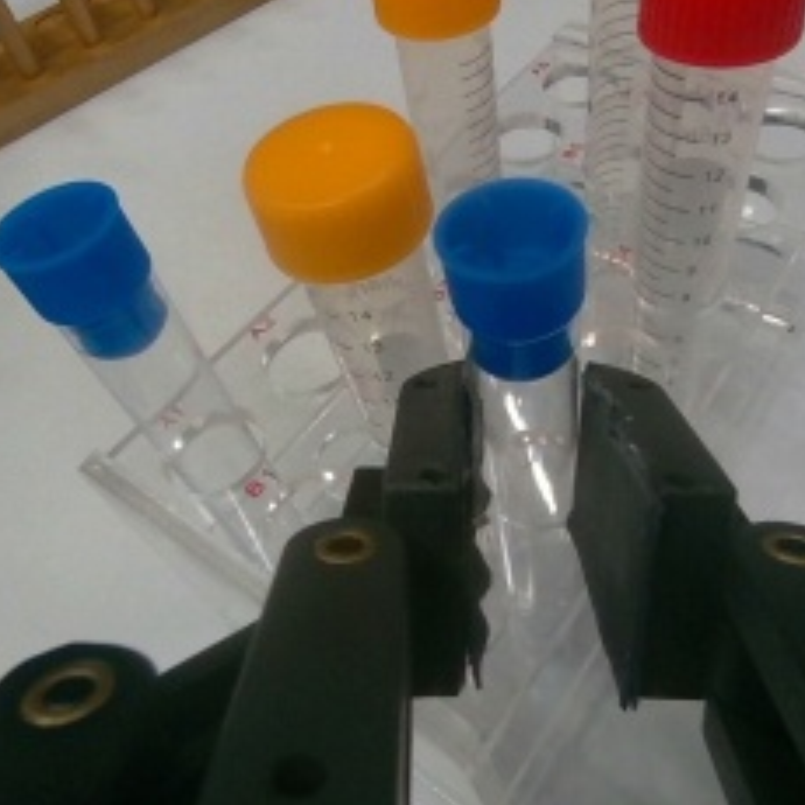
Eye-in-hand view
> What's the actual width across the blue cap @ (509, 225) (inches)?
0.5 inches wide.
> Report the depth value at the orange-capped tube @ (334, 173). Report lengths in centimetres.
8.3 centimetres.
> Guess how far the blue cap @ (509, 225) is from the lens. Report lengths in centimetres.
The camera is 6.8 centimetres from the blue cap @ (509, 225).
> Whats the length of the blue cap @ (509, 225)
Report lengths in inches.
It comes to about 0.8 inches.
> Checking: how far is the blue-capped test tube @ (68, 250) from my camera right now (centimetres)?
I'd say 8.8 centimetres.
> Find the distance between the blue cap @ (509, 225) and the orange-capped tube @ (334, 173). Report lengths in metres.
Somewhere around 0.025 metres.
